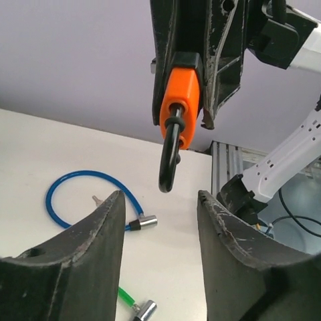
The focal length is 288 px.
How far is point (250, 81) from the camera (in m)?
0.760
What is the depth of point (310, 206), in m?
0.774
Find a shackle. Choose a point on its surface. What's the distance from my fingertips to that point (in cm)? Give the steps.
Where the fingertips would meet: pixel (161, 196), depth ≈ 14.9 cm
Shackle: pixel (169, 160), depth ≈ 13.9 cm
Forward = object depth - fingertip depth = 13.9 - 14.9 = -1.0 cm
Right of the fingertips ≈ 0.4 cm
Down from the fingertips ≈ -1.8 cm
Total distance = √(forward² + right² + down²) = √((-1.0)² + 0.4² + (-1.8)²) = 2.1 cm
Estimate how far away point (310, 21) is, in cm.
31.3
